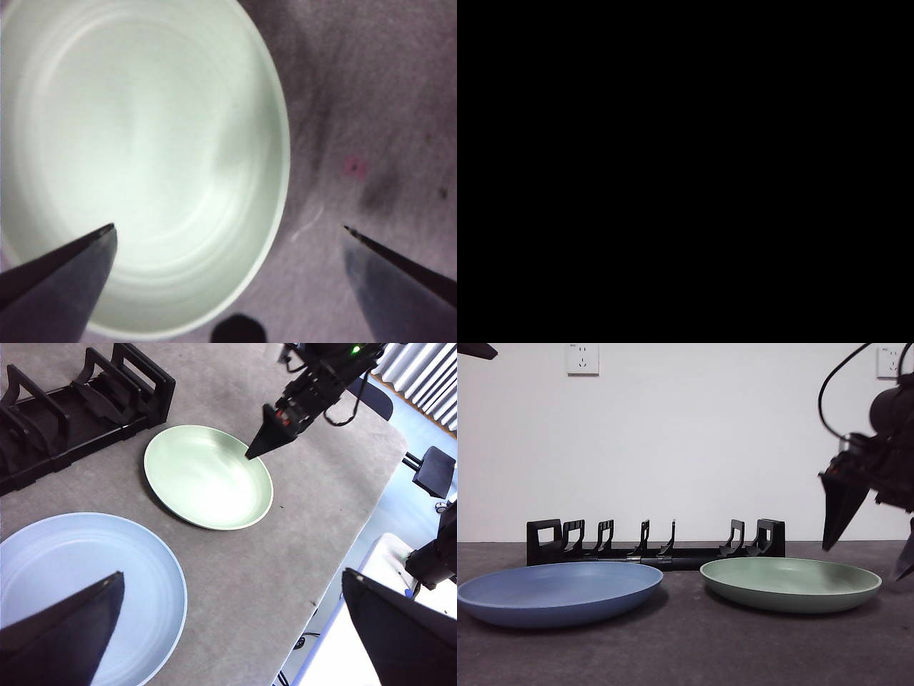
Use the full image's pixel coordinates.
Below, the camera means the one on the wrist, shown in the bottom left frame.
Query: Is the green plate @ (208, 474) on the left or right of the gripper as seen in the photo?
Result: left
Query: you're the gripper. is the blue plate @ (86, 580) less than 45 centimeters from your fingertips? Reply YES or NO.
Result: YES
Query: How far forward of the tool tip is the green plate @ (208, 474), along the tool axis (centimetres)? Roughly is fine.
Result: approximately 38 centimeters
